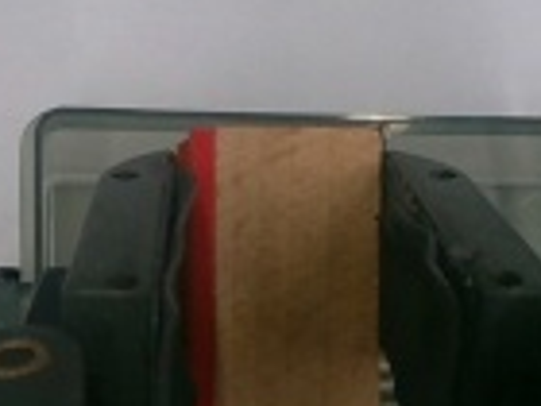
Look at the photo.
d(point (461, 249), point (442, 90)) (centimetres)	14
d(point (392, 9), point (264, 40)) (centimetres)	4
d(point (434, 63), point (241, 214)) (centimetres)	14
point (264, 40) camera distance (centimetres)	20
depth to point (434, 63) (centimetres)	21
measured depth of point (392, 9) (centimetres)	21
